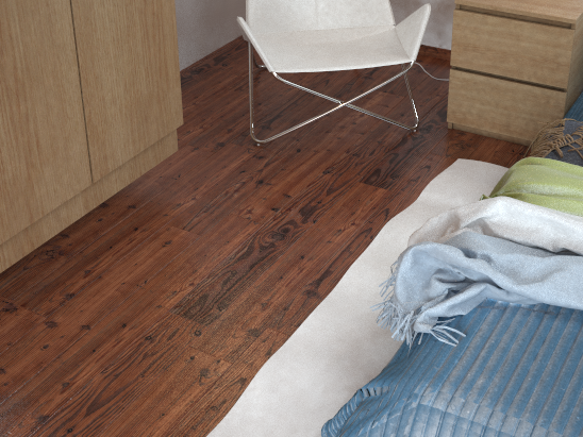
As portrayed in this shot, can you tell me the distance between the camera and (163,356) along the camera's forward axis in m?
2.43

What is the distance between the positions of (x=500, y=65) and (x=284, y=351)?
4.60 feet

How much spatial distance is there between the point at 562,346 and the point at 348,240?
0.98 metres

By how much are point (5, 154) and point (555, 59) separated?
182 cm

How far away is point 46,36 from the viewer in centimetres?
237

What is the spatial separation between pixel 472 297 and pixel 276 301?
2.33ft

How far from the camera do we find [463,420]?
1.82m

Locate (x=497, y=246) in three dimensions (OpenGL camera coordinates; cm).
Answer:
(47, -6, -216)

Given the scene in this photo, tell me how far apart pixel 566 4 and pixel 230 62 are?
1.52 meters

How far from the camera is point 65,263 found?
2778mm

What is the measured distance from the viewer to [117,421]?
225cm

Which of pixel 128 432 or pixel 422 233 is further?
pixel 422 233

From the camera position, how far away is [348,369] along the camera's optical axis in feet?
7.64

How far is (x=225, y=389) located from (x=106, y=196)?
0.81 meters

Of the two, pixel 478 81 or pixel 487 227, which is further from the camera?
pixel 478 81

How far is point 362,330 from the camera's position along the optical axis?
2452 mm

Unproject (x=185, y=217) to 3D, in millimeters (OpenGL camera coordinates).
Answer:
(-335, 7, -2975)

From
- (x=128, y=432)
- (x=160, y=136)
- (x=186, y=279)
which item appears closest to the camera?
(x=128, y=432)

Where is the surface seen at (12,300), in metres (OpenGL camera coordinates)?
(-0.77, -0.22, -2.63)

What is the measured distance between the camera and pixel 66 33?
7.98 feet

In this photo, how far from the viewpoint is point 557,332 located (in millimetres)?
2012

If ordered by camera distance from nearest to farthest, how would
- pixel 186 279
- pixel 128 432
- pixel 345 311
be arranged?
pixel 128 432 → pixel 345 311 → pixel 186 279
